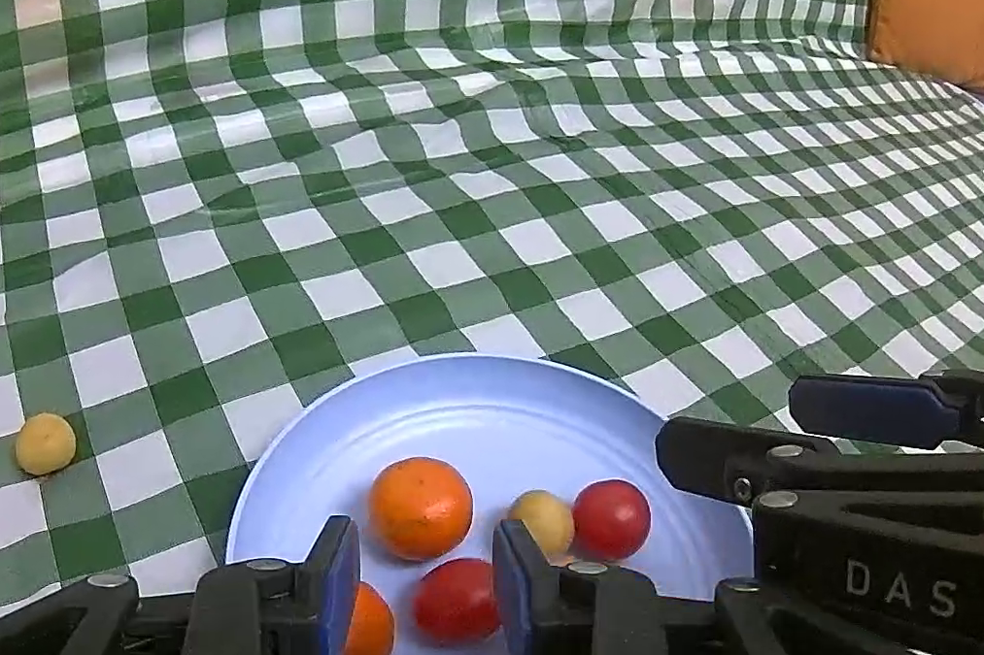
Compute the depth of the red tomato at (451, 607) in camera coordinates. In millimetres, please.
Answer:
around 237 mm
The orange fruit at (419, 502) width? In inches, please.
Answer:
around 1.5 in
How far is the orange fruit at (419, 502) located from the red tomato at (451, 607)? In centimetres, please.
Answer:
around 4.0 cm
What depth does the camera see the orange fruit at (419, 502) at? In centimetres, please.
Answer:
around 25.5 cm
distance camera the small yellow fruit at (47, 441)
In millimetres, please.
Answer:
around 273 mm
